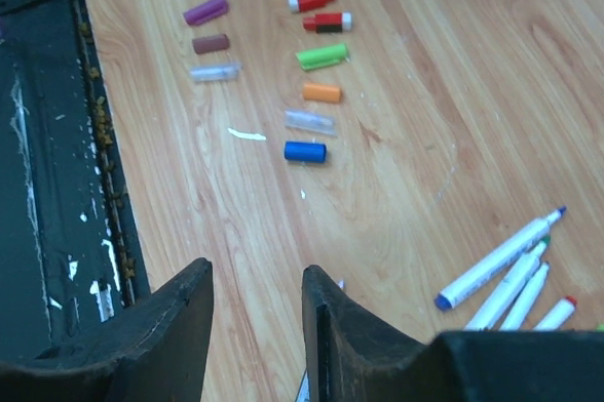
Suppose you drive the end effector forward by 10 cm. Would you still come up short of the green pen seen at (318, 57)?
Yes.
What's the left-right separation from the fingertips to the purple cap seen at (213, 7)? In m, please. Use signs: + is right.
-0.050
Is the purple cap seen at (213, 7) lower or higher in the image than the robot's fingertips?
Higher.
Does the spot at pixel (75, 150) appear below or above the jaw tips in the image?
Above.
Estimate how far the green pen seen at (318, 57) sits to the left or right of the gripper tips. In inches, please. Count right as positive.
+1.7
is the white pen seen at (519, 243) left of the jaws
No.
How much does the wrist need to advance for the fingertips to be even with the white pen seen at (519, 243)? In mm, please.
98
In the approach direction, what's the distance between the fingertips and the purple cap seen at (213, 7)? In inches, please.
12.6
